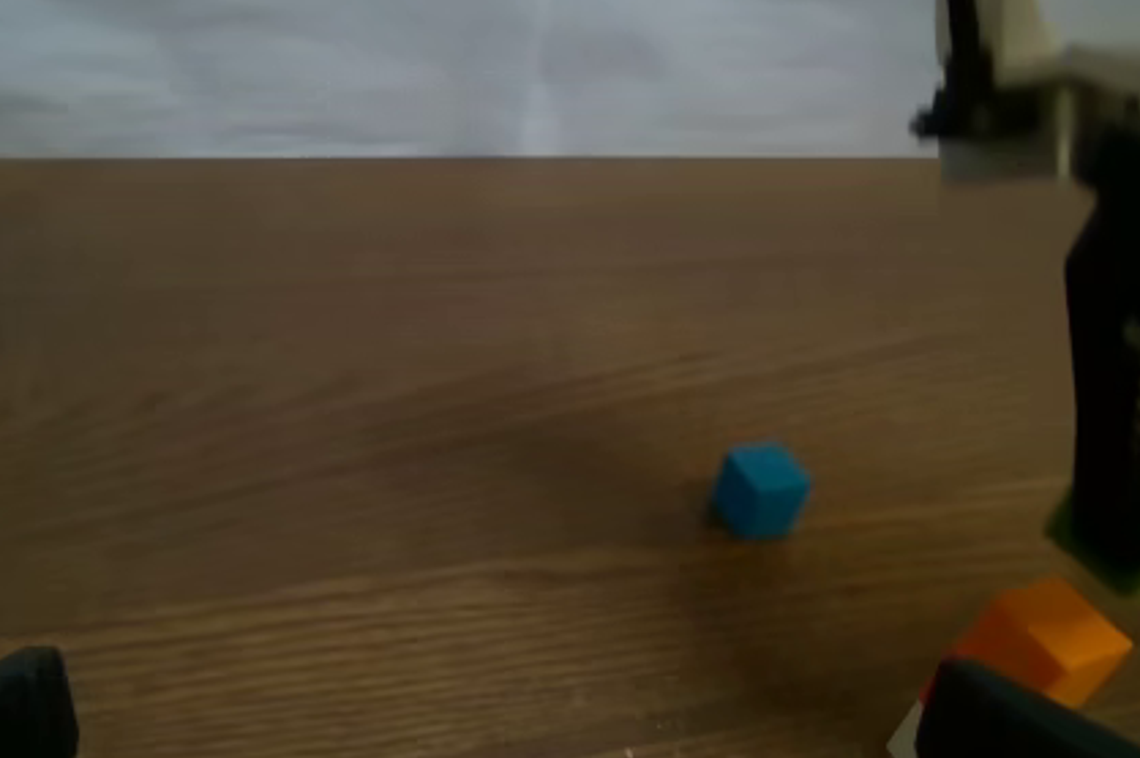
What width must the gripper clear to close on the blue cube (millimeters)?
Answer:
Approximately 39 mm.
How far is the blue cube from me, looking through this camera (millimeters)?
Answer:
It's 354 mm away.
